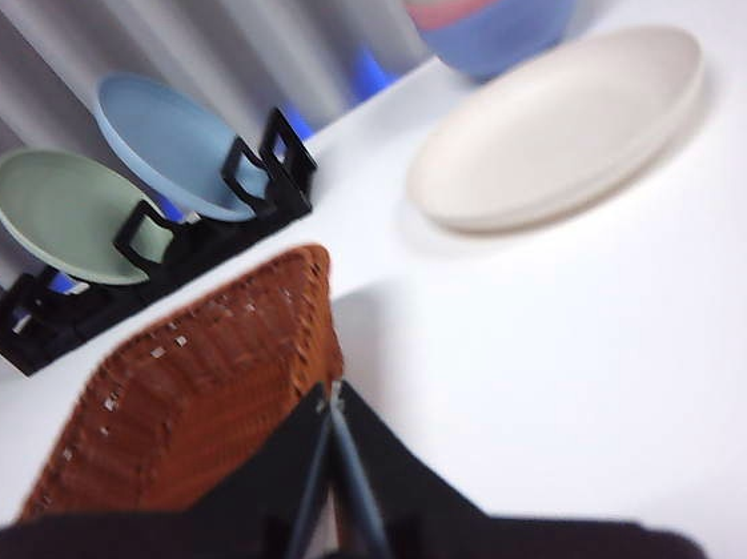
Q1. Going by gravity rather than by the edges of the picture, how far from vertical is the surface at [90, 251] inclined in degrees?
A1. Around 23°.

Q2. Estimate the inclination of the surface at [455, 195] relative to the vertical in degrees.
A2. Around 77°.

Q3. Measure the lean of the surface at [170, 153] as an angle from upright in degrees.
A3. Around 15°.

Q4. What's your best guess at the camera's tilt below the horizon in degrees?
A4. Around 30°.

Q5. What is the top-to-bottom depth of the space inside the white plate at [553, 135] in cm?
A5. Around 2.6 centimeters.

